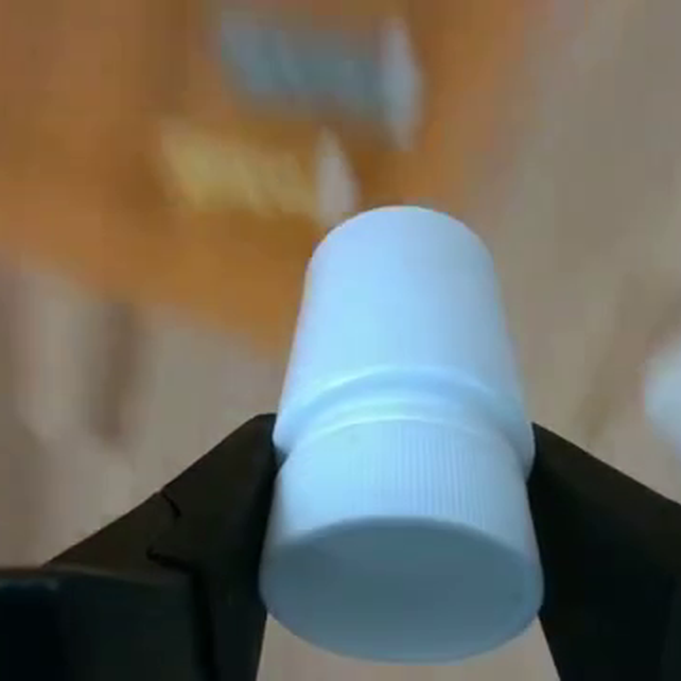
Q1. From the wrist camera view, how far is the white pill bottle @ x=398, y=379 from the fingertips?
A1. About 28mm

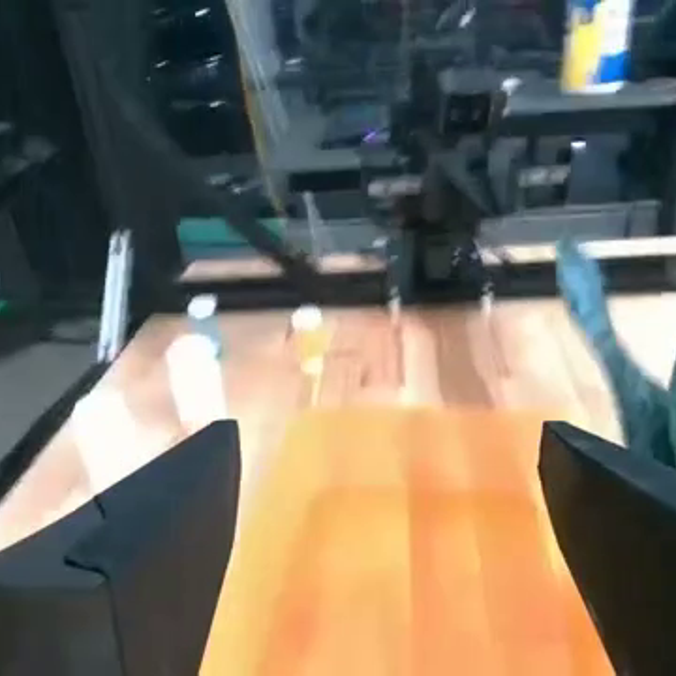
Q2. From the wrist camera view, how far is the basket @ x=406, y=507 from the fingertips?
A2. About 344mm

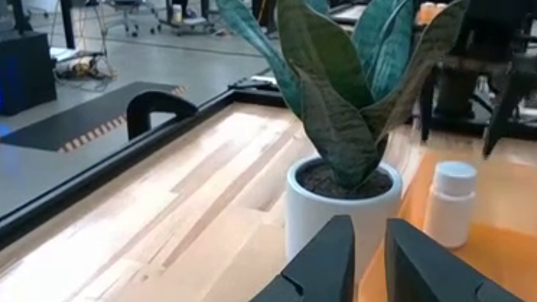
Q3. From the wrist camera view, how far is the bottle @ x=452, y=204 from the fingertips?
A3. About 313mm

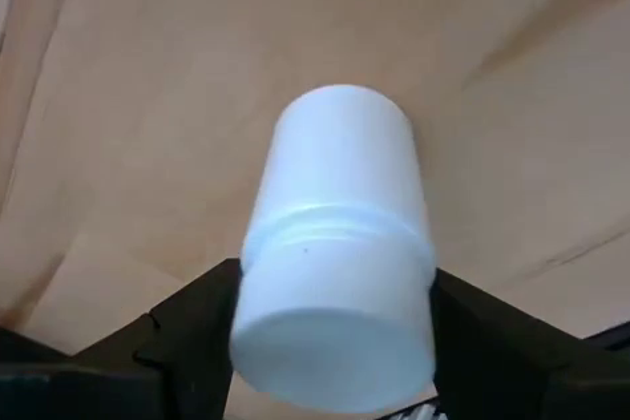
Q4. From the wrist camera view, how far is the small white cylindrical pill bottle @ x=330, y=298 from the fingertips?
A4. About 38mm

